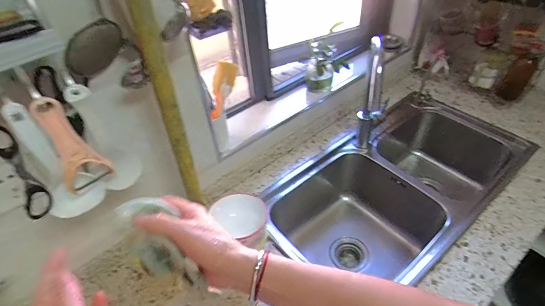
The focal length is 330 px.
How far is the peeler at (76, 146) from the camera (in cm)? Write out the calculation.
Edges: (41, 96), (92, 183)
Physical size ≈ 13.2 cm
Size in pixels = √((92 - 41)² + (183 - 96)²) = 101 px
Distance = focal length · physical size / size in pixels = 330 · 13.2 / 101 = 43.1 cm
